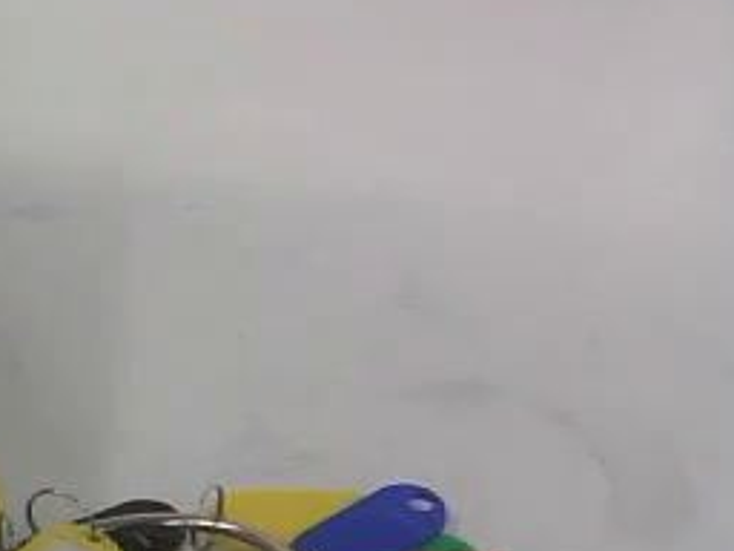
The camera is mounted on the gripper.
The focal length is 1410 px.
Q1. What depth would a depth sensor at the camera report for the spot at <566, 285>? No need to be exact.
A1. about 49 centimeters

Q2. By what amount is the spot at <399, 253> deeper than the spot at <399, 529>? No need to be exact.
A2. about 15 centimeters

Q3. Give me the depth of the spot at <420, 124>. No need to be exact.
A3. about 60 centimeters

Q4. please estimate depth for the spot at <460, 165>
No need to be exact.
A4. about 57 centimeters

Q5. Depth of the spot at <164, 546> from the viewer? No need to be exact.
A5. about 36 centimeters

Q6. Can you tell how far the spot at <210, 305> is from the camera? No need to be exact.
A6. about 47 centimeters

